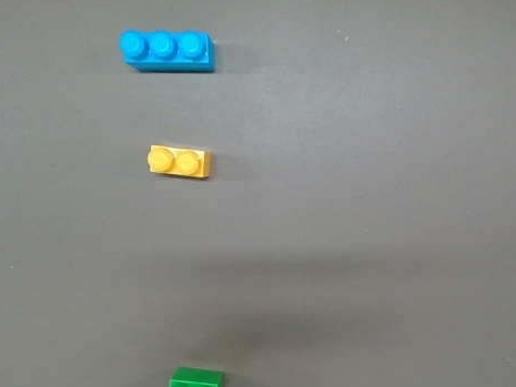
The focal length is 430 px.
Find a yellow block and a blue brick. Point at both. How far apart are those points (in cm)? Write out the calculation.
Yellow block: pixel (167, 160), depth ≈ 48.8 cm
Blue brick: pixel (159, 51), depth ≈ 46.1 cm
Gap in the image plane ≈ 11.2 cm
Depth gap = 48.8 − 46.1 = 2.7 cm
Straight-line distance = √(gap in the image plane² + depth gap²) = √(11.2² + 2.7²) = 11.5 cm
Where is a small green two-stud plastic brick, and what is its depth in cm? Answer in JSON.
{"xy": [191, 385], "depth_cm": 55.6}
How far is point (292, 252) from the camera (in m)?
0.56
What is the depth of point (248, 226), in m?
0.56
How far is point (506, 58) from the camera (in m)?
0.52
